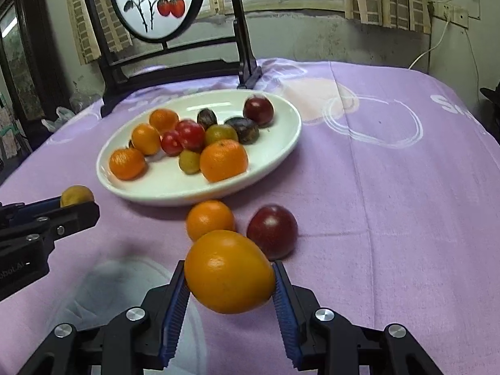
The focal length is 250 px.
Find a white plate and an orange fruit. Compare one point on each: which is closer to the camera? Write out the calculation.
White plate: at (163, 185), depth: about 26.2 cm
Orange fruit: at (224, 159), depth: about 22.1 cm
Comparison: 22.1 < 26.2
Answer: orange fruit
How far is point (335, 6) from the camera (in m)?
0.680
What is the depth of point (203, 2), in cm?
84.5
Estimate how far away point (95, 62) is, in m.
1.136
